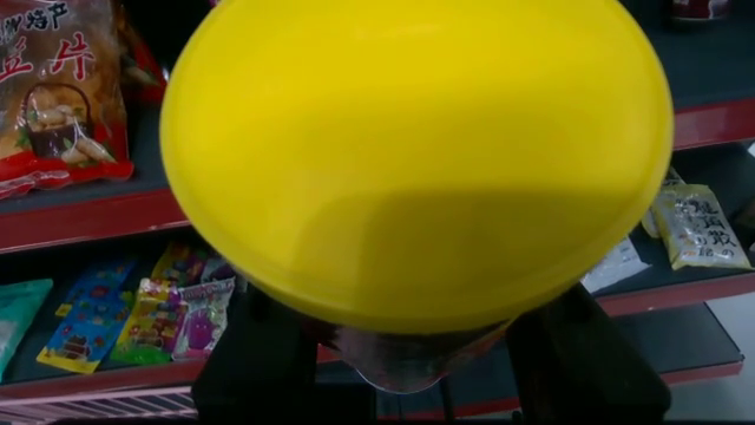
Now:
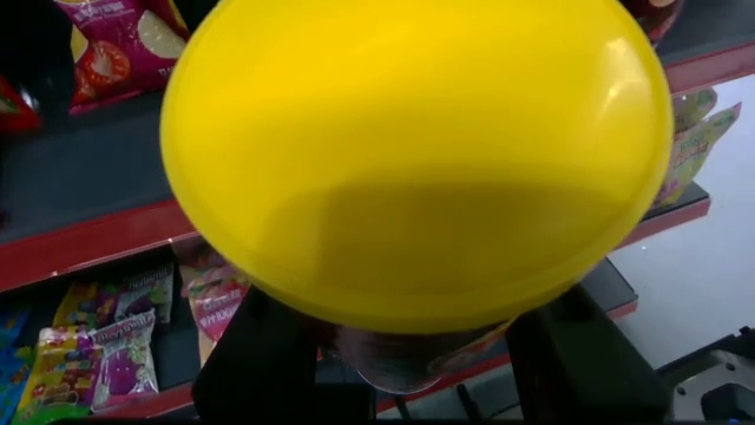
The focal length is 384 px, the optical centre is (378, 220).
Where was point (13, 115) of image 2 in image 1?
[154, 86]
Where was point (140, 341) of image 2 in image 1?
[219, 305]
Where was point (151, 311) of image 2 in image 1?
[232, 278]
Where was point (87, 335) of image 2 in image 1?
[177, 291]
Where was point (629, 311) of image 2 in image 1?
[730, 372]
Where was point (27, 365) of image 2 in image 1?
[128, 307]
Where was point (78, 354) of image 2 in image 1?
[167, 306]
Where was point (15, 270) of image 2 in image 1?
[138, 218]
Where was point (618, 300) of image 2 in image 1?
[718, 358]
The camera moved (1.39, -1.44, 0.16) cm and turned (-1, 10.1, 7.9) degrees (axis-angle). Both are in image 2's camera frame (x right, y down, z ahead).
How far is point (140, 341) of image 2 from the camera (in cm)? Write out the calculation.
Same point in image 1: (219, 305)
Lens distortion: small
Corrected for the turn = (219, 305) rotated by (1, -10.1, -7.9) degrees = (148, 333)
Shift in x = 148 - 140 = 8 px, too small to triangulate
Depth ≈ 64.7 cm
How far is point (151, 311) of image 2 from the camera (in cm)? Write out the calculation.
Same point in image 1: (232, 278)
Lens distortion: small
Corrected for the turn = (232, 278) rotated by (1, -10.1, -7.9) degrees = (159, 302)
Shift in y = 302 - 311 = -9 px, too small to triangulate
Depth ≈ 68.0 cm
